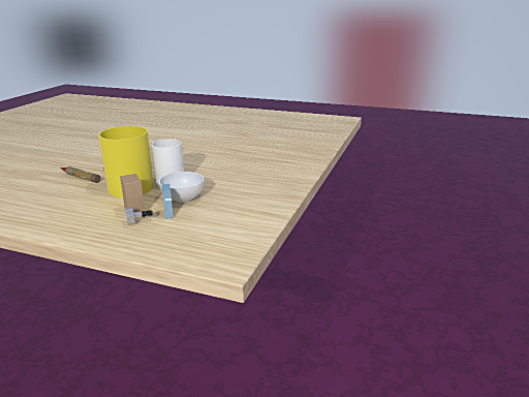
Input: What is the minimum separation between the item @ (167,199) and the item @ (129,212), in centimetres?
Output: 2 centimeters
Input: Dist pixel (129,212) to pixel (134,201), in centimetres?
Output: 3 centimeters
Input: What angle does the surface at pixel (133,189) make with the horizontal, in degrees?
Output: 90°
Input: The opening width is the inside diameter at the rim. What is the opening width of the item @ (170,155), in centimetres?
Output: 5 centimeters
